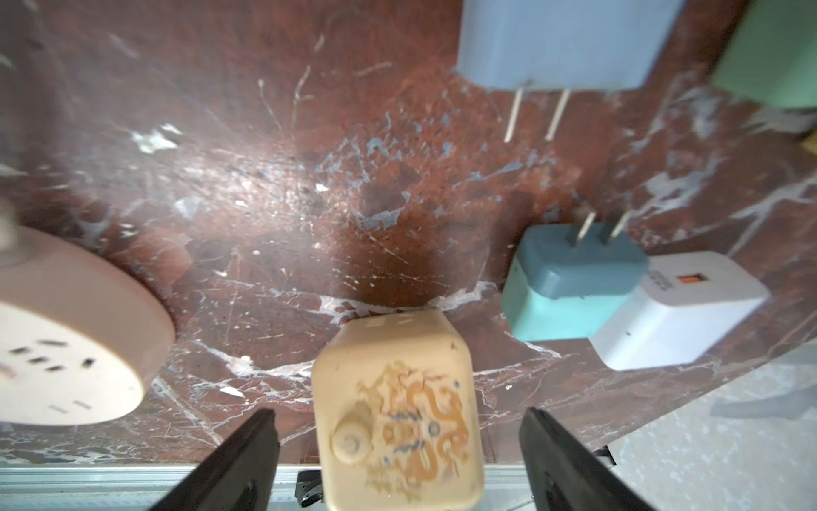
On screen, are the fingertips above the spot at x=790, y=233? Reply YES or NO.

NO

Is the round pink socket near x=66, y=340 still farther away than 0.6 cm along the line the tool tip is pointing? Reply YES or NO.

YES

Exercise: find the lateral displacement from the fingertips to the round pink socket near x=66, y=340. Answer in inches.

left: 4.7 in

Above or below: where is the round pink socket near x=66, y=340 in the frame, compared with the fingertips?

above

